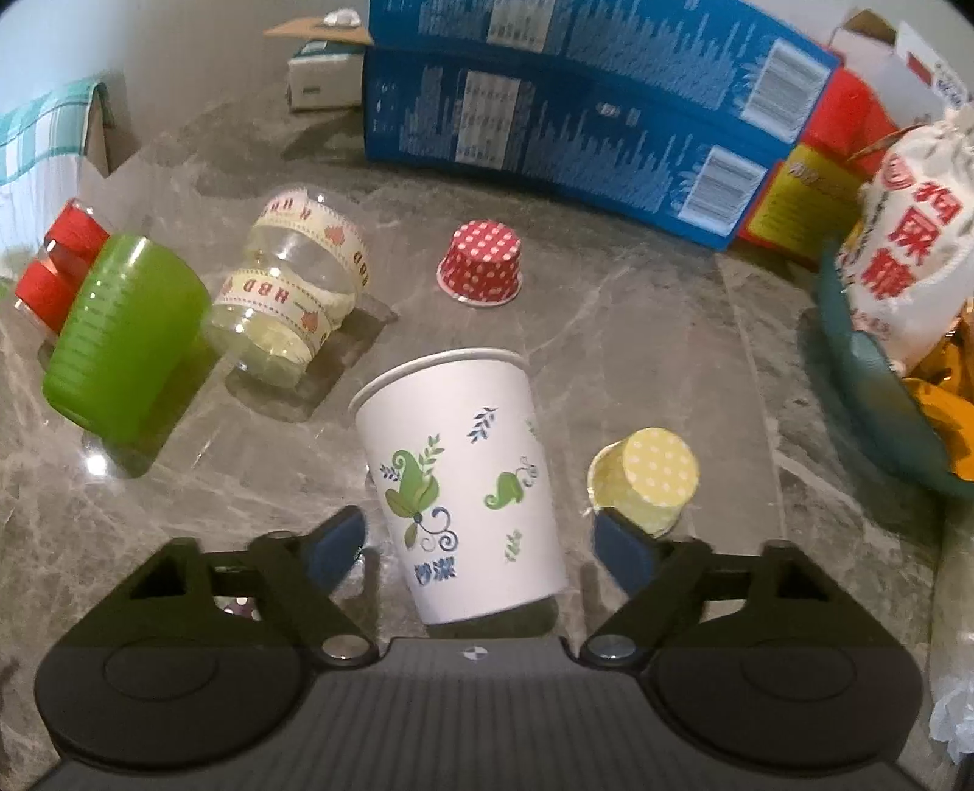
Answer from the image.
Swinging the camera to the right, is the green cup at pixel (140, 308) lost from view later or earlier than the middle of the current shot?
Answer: earlier
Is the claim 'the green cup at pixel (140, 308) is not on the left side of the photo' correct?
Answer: no
